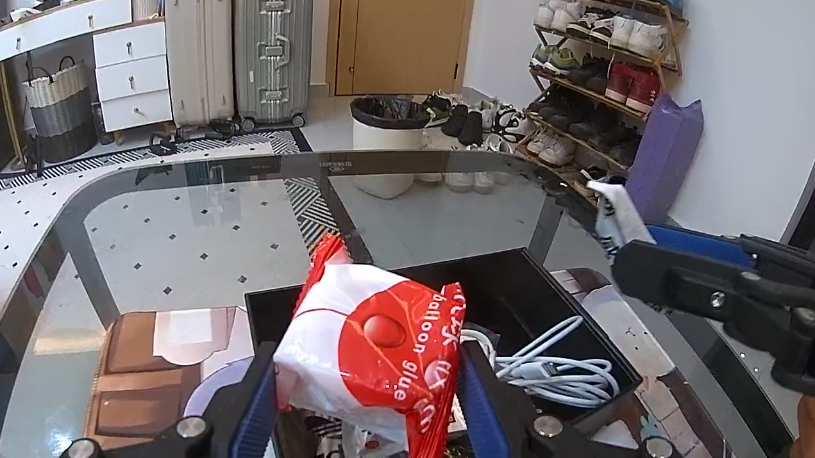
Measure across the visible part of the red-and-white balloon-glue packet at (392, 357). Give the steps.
Actual size ≈ 5.0 cm
Edges: (292, 319), (454, 381)
Size in pixels = √((454 − 292)² + (381 − 319)²) = 173 px
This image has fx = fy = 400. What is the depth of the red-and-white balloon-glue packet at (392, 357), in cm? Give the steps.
Distance from the camera = focal length × actual size / size in pixels = 400 × 5.0 / 173 = 11.6 cm
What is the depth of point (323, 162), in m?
0.51
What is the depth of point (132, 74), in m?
1.39
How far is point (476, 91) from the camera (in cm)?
239.0
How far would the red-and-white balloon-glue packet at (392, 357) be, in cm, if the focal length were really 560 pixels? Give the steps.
Distance from the camera = focal length × actual size / size in pixels = 560 × 5.0 / 173 = 16.2 cm
